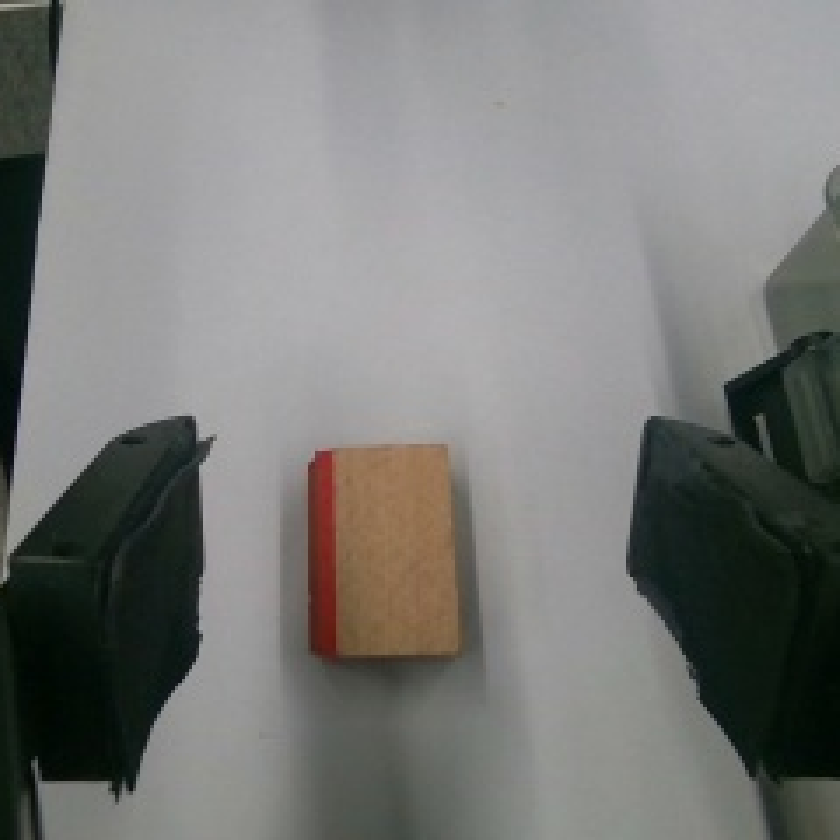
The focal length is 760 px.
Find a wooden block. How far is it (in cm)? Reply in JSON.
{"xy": [386, 589], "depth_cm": 12.4}
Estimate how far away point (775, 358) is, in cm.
12.9
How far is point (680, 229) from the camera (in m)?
0.161
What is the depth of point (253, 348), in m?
0.157
